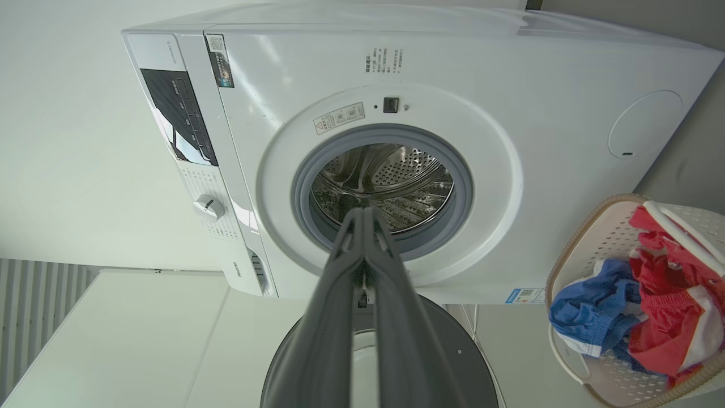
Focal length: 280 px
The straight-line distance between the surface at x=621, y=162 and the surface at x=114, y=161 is 159.6 centimetres.
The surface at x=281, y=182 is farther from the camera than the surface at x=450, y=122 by 7.3 centimetres.
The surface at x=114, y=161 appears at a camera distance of 112.3 centimetres.
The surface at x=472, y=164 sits 48.0 centimetres from the camera.
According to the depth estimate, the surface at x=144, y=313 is 127.6 centimetres from the camera.
